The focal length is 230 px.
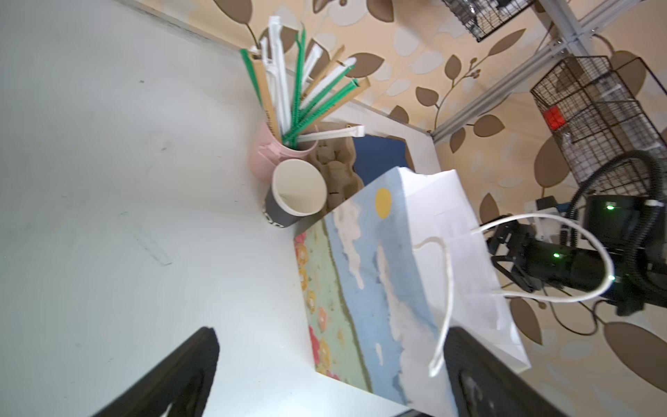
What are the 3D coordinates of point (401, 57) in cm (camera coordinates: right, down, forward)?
(18.4, -37.5, 61.8)

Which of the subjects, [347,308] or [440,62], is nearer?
[347,308]

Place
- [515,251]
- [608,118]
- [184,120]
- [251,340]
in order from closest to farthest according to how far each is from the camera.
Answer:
[251,340] → [515,251] → [184,120] → [608,118]

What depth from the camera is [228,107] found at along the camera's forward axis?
0.462m

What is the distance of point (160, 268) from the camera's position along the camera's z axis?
32.0 centimetres

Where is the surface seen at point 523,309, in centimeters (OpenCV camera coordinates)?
(52.6, 26.0, 64.1)

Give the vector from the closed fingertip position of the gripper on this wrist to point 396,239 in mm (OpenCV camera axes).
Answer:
(63, -23, 133)

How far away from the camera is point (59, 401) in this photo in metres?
0.240

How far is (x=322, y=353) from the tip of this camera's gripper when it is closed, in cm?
30.8

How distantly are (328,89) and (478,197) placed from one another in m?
0.646

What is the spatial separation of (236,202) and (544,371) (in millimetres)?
830

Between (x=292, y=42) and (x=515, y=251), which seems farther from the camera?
(x=292, y=42)

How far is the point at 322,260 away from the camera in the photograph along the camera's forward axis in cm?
34.8

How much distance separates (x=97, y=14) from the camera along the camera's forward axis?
0.394 m

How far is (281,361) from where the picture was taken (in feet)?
1.177

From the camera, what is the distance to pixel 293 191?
0.347m

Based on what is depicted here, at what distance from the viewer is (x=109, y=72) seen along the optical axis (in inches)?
14.65

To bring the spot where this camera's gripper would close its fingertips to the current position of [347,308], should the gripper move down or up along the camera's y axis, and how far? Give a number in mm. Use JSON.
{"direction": "down", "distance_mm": 68}

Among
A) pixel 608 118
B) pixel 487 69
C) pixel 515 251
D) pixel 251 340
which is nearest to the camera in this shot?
pixel 251 340

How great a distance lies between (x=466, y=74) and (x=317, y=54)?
1.847ft

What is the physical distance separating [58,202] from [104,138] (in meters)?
0.101

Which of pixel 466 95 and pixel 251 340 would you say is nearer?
pixel 251 340

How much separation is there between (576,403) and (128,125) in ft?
3.446

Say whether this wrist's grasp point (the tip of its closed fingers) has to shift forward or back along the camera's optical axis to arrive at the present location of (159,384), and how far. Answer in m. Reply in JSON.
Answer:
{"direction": "back", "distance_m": 0.030}

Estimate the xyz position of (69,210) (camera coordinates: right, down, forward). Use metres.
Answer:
(-0.332, 0.002, 0.293)

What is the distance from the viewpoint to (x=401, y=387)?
0.228 meters

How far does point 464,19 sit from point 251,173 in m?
0.444
